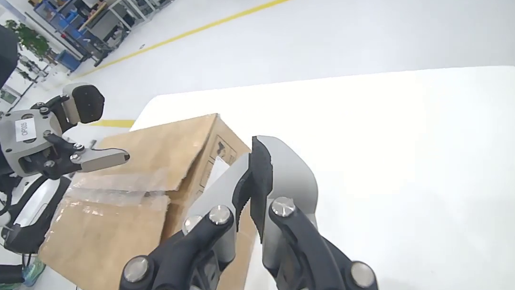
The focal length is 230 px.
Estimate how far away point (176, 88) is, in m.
2.208
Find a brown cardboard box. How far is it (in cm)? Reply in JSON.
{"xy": [114, 215], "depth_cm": 29.5}
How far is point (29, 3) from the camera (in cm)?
422.4
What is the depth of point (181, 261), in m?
0.069
